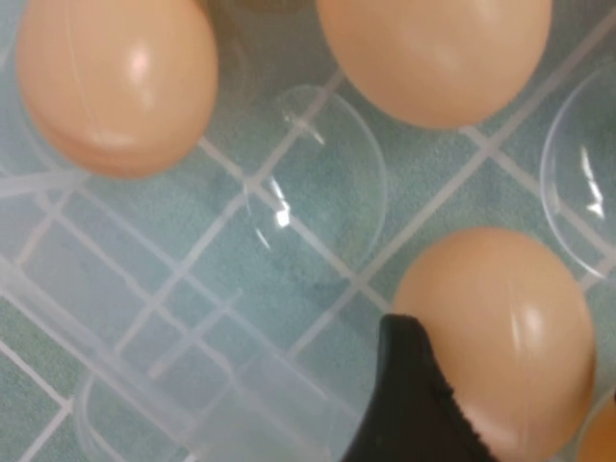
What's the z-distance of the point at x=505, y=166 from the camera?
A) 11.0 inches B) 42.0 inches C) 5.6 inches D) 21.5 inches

C

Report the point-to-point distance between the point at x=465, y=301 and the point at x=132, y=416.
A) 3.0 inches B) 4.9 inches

B

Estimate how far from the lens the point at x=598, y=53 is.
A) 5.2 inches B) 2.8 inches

A

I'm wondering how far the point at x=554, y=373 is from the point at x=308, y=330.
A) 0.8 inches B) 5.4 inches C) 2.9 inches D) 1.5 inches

C

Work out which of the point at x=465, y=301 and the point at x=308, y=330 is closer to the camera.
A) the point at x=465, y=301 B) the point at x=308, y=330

A

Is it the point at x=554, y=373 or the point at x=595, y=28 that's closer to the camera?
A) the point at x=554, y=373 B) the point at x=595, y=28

A

